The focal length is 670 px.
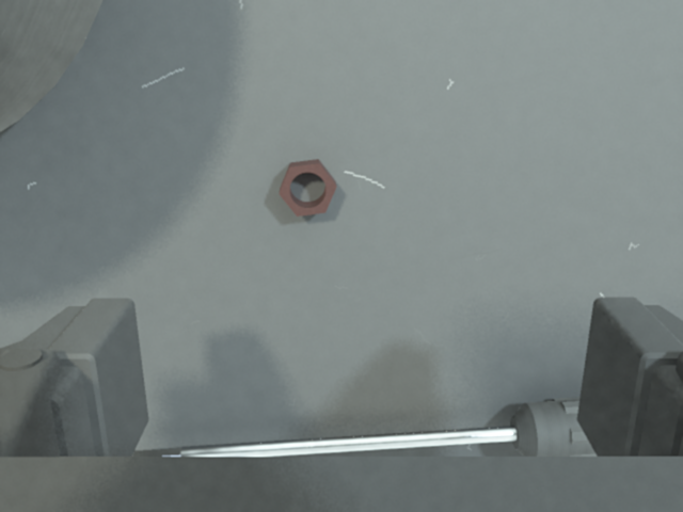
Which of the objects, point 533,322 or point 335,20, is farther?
point 533,322

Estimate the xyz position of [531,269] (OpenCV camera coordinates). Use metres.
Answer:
(0.040, 0.003, 0.140)

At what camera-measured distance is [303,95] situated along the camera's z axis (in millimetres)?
126

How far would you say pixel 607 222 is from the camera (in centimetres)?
13.7

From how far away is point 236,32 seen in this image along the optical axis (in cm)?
12.1

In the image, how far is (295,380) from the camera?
0.145 meters

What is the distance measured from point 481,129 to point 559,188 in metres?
0.020

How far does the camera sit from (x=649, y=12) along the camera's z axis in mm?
124

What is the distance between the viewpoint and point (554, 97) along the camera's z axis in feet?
0.422

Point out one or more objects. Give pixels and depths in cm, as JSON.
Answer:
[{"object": "nut", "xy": [307, 206], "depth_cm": 12.9}, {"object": "screwdriver", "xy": [525, 431], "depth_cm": 14.0}]

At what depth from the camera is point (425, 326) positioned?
0.142 metres

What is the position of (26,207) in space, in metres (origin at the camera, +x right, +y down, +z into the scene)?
(-0.061, -0.009, 0.129)

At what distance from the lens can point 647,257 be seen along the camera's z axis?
140 mm

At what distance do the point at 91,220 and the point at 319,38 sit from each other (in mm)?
56

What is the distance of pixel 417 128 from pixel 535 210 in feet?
0.098

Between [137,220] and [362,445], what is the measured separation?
0.066 m
